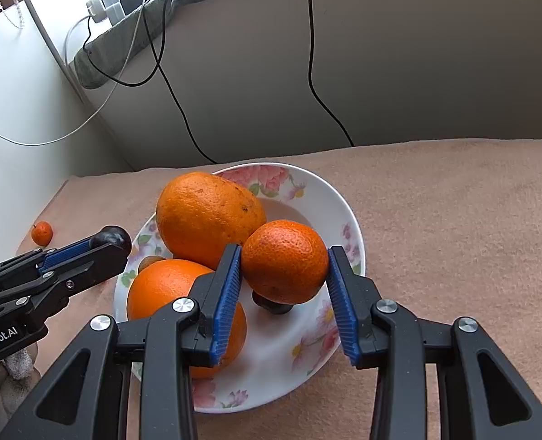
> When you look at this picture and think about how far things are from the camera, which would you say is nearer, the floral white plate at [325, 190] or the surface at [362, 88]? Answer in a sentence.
Of the surface at [362, 88] and the floral white plate at [325, 190], the one nearer the lens is the floral white plate at [325, 190].
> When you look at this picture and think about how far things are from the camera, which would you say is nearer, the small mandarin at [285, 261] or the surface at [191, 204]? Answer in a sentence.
Of the surface at [191, 204] and the small mandarin at [285, 261], the one nearer the lens is the small mandarin at [285, 261].
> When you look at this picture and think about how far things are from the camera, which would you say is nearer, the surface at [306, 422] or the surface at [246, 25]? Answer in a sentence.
Of the surface at [246, 25] and the surface at [306, 422], the one nearer the lens is the surface at [306, 422].
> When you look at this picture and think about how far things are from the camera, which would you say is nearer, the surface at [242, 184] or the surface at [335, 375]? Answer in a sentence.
Of the surface at [335, 375] and the surface at [242, 184], the one nearer the lens is the surface at [335, 375].
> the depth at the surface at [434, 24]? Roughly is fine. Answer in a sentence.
Looking through the camera, the surface at [434, 24] is about 9 in away.
